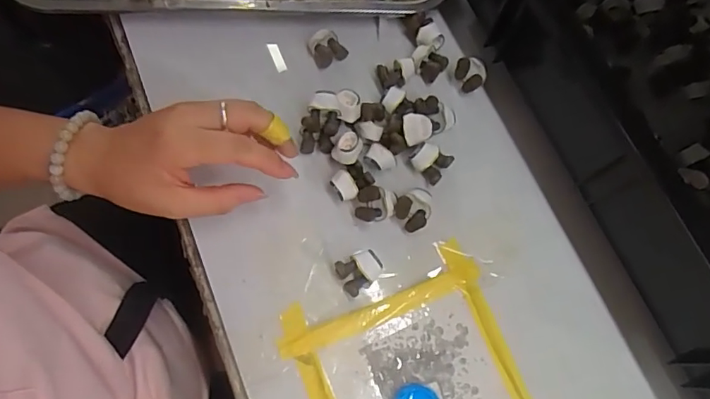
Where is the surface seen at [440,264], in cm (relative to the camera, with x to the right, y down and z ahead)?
(6.0, 4.6, 35.6)

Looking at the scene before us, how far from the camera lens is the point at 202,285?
0.350m

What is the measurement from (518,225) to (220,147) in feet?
0.704

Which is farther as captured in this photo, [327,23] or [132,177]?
[327,23]

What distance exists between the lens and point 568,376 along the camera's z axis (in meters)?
0.340

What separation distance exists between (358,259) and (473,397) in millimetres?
116

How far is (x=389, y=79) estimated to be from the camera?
1.261ft

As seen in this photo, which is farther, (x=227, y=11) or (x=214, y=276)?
(x=227, y=11)

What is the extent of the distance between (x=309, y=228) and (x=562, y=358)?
0.636 ft

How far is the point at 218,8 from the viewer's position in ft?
1.276

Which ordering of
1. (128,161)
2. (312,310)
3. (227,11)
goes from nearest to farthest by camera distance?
(128,161) → (312,310) → (227,11)

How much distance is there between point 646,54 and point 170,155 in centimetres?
35.6

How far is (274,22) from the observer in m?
0.396

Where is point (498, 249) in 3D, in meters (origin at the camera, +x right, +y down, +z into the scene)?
(0.102, 0.036, 0.360)

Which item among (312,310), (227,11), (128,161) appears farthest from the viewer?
(227,11)

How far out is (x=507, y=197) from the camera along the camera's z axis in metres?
0.371

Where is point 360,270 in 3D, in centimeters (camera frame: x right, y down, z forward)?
(0.4, 4.7, 33.6)

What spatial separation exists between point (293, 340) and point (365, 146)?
146mm

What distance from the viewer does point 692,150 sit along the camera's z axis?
0.361m

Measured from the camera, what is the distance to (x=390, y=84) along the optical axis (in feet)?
1.253

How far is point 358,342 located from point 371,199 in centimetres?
9.7

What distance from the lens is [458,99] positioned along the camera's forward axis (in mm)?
398

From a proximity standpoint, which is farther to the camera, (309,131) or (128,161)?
(309,131)
